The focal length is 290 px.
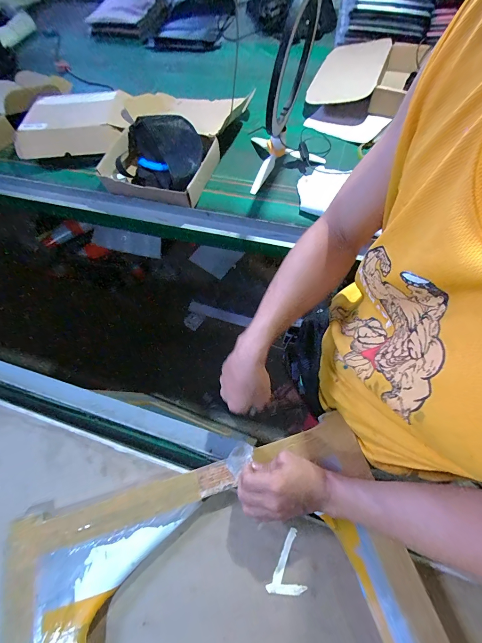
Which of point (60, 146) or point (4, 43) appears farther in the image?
point (4, 43)

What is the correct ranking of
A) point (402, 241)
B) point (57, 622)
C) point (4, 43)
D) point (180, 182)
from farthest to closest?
point (4, 43) → point (180, 182) → point (57, 622) → point (402, 241)

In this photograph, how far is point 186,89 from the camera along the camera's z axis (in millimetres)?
1180

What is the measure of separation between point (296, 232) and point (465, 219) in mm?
531

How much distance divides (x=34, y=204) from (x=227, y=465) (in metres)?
0.991

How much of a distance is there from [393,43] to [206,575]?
1431mm

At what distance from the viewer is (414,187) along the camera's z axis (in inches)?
9.52

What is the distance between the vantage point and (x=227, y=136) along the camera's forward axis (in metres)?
0.914

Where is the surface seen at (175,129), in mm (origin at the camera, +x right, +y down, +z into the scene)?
(-173, -510, 756)

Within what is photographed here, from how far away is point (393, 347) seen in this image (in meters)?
0.301

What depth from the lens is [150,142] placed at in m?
0.761

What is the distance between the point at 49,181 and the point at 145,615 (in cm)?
97.7

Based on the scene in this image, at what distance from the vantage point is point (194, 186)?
28.78 inches

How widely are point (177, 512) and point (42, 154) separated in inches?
37.24

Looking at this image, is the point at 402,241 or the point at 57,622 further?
the point at 57,622

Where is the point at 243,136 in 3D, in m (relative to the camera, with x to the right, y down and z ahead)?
(0.006, -0.559, 0.865)

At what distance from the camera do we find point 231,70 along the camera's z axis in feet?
3.976

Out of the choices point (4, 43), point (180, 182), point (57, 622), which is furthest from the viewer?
point (4, 43)

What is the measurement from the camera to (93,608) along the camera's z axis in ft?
1.273

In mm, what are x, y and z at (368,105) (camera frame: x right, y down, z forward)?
(369, -628, 833)

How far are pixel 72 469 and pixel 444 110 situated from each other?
2.121ft

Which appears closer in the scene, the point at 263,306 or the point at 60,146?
the point at 263,306

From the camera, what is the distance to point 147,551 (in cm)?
41.0
